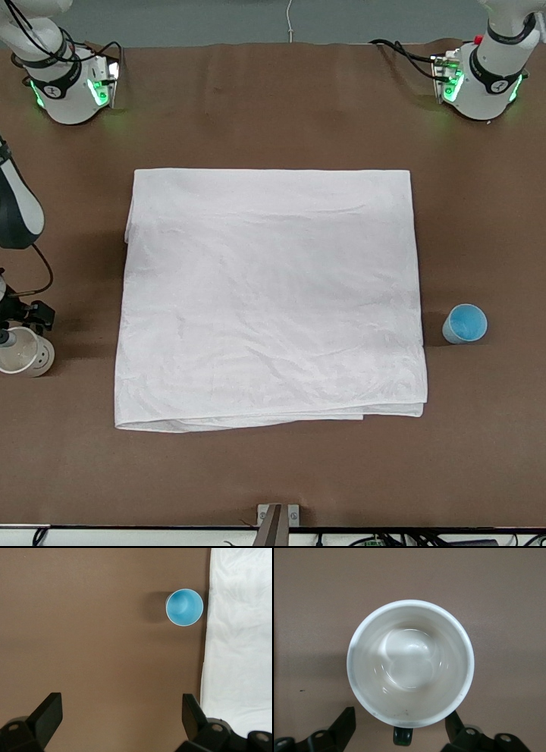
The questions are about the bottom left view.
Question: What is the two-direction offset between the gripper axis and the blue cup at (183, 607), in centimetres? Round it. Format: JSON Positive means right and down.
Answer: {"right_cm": 13, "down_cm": -8}

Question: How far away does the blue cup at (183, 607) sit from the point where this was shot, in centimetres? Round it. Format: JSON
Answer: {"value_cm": 50}

